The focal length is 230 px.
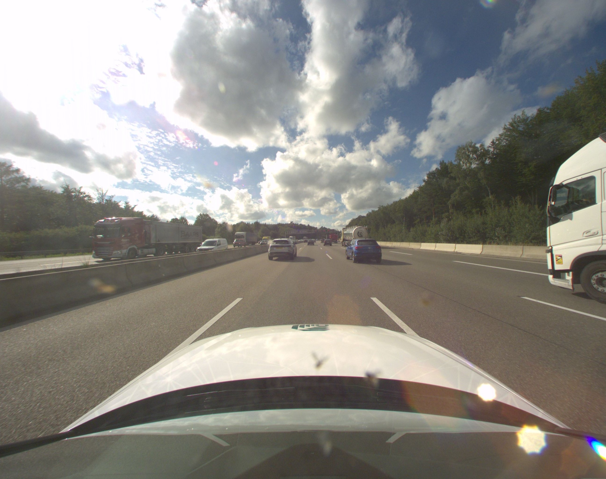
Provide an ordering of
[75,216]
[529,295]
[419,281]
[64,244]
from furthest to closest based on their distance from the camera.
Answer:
[75,216]
[64,244]
[419,281]
[529,295]

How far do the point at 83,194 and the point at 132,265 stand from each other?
63.3 metres

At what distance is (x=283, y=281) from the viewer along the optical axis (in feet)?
27.4

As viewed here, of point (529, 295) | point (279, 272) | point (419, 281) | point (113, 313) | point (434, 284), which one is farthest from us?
point (279, 272)

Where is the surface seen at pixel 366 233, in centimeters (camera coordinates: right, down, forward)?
(904, -65, 3453)

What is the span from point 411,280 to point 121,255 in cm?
2277

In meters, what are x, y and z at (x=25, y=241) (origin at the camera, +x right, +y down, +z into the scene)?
(-34.27, 0.46, 27.59)

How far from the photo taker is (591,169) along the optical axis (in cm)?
517

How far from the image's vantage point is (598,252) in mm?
5114

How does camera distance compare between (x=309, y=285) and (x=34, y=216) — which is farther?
(x=34, y=216)

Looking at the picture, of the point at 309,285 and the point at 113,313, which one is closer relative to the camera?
the point at 113,313

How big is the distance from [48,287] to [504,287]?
12178 millimetres

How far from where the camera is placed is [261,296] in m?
6.18

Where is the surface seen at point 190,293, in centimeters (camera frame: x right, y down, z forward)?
(-343, 160, 668)

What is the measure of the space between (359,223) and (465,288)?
2836 centimetres

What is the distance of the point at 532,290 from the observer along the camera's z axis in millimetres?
6353

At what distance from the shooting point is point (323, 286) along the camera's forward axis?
741 cm

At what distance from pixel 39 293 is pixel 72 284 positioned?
29.4 inches

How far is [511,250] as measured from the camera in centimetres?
1609

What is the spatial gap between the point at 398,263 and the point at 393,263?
0.58 meters

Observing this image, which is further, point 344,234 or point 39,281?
point 344,234

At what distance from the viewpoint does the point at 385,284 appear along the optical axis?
25.0 feet

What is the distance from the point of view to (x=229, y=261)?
56.1 ft
